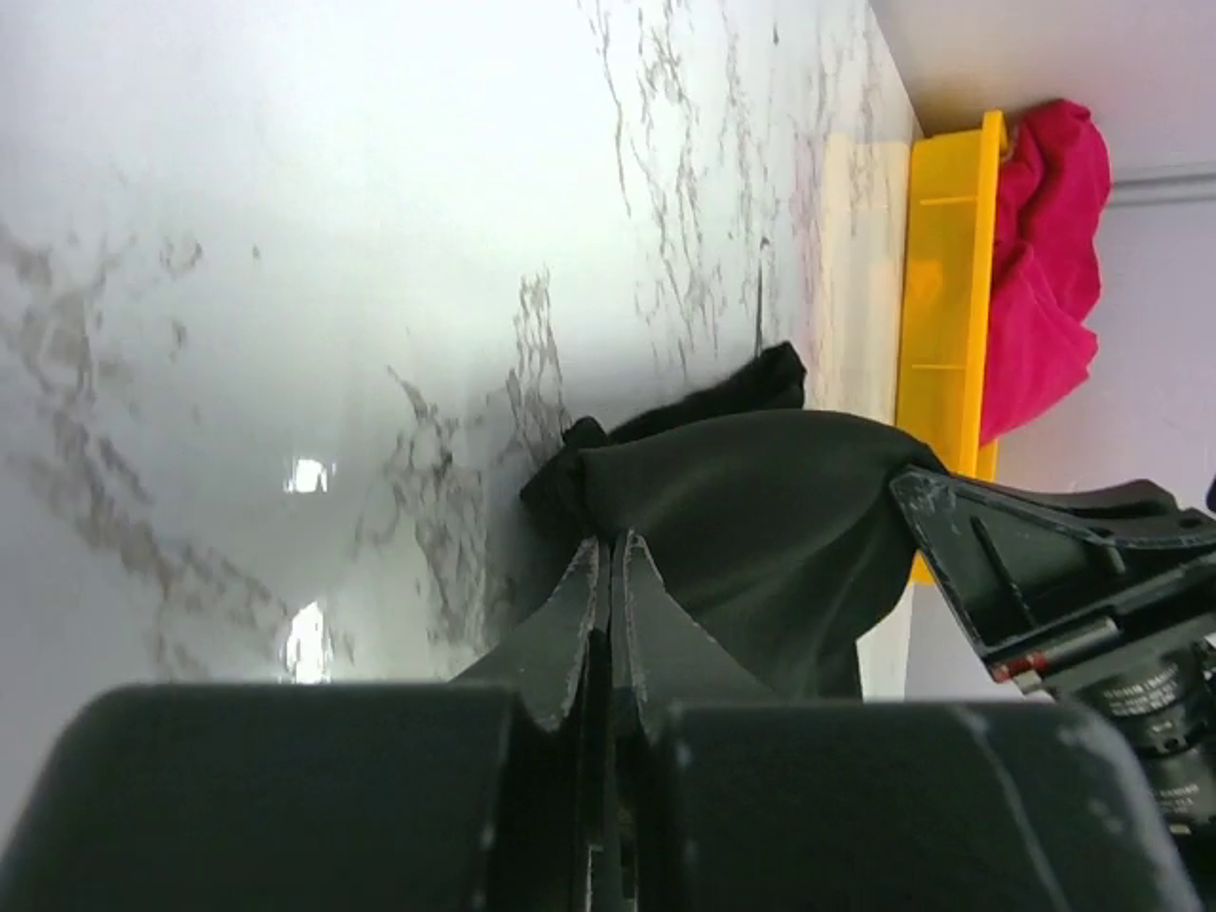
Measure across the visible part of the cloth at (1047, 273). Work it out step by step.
Real span ≈ 25.9 cm
Opposite edges: (1037, 415), (1060, 100)
Span in pixels = √((1060 − 1037)² + (415 − 100)²) = 316 px
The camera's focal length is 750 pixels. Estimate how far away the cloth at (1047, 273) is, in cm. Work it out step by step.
Depth = focal length × real span / span in pixels = 750 × 25.9 / 316 = 61.5 cm
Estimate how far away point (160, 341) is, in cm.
10.6
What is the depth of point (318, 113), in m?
0.126
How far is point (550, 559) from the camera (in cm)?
19.6
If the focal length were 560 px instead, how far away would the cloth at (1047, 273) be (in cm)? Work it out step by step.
Depth = focal length × real span / span in pixels = 560 × 25.9 / 316 = 45.9 cm
